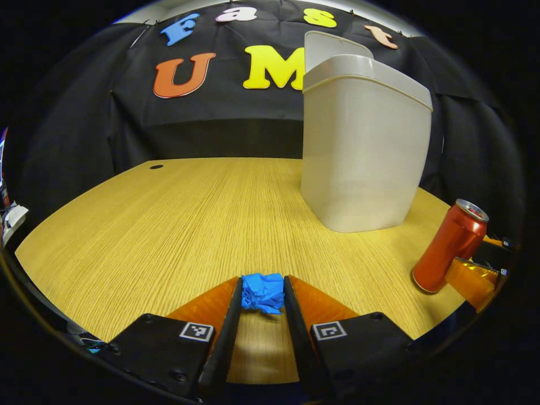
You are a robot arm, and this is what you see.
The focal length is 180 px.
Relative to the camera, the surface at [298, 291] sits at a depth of 11.6cm.
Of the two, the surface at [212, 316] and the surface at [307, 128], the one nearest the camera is the surface at [212, 316].
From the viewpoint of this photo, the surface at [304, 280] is 16.2cm away.
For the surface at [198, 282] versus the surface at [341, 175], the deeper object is the surface at [341, 175].
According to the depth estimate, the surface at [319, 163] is 24.9cm from the camera.
